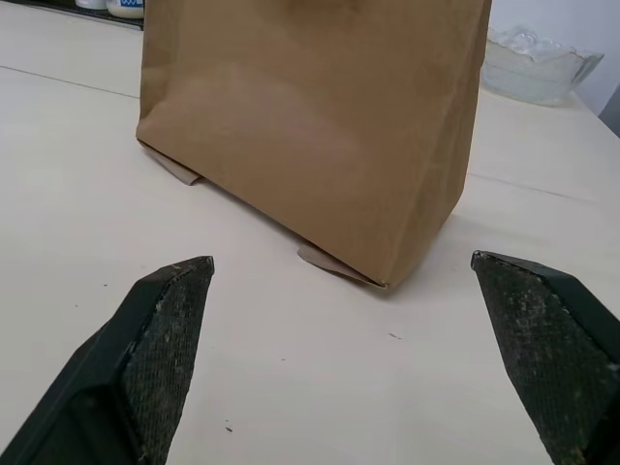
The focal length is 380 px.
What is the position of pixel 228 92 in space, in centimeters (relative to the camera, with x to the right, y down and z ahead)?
(-4.6, -8.2, 22.4)

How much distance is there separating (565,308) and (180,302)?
0.074 m

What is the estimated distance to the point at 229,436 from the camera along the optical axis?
13.2cm

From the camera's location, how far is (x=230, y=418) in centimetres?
13.7

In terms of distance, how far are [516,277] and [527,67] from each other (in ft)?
1.825

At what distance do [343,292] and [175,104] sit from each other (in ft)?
0.541

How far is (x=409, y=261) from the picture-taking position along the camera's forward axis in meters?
0.198

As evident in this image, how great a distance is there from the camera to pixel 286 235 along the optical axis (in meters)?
0.231

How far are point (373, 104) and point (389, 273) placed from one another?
0.275 feet

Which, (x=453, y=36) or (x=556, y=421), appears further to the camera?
(x=453, y=36)

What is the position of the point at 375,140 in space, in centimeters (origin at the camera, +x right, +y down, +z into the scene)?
(3.4, -4.4, 18.5)

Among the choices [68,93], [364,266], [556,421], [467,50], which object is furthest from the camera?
[68,93]

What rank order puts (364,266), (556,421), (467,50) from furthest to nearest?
(364,266), (467,50), (556,421)

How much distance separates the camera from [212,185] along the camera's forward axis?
26.3cm

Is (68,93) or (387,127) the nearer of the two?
(387,127)

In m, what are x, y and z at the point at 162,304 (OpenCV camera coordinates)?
(-0.027, 0.014, 0.071)

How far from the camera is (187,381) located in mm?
83

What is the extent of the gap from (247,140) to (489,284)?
0.166 m

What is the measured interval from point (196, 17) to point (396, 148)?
0.147 meters

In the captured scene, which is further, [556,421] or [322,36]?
[322,36]

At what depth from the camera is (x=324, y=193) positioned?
8.04 inches

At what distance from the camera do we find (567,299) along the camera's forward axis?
69 millimetres

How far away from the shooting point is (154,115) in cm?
26.5
